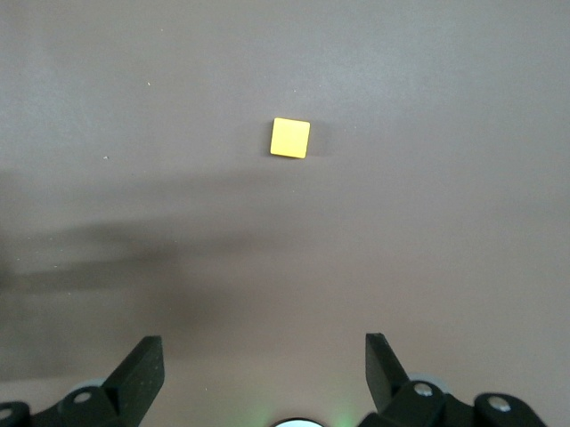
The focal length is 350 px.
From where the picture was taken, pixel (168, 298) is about 59.8 cm away.
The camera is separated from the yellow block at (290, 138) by 49.2 cm.
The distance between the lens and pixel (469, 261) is 57.1 cm.
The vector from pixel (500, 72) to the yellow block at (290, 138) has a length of 32.0 cm.
